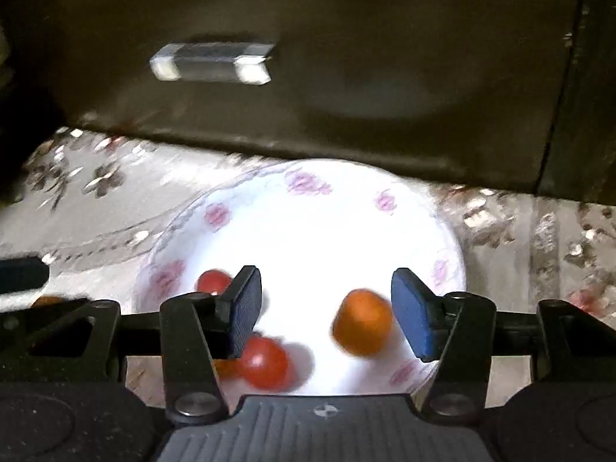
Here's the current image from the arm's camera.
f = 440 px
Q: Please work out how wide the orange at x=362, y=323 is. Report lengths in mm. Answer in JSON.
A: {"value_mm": 27}
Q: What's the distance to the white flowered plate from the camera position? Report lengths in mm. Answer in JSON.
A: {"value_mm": 271}
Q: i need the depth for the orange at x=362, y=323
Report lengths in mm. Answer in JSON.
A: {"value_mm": 193}
